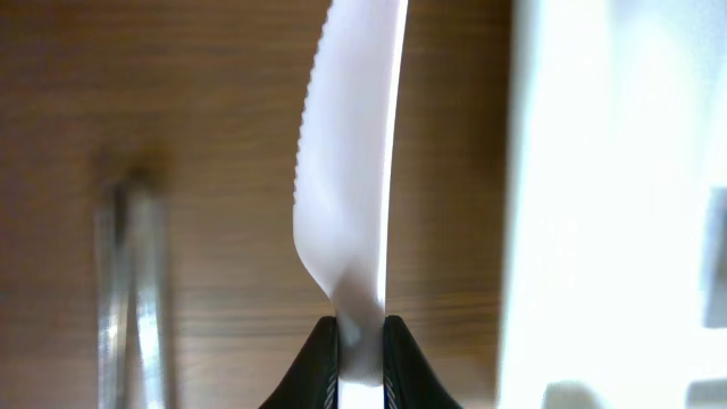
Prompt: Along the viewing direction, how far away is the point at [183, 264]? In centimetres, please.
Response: Approx. 21.7 cm

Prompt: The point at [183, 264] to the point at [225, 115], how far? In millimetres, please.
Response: Approx. 91 mm

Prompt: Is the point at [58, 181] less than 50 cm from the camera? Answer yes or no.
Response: Yes

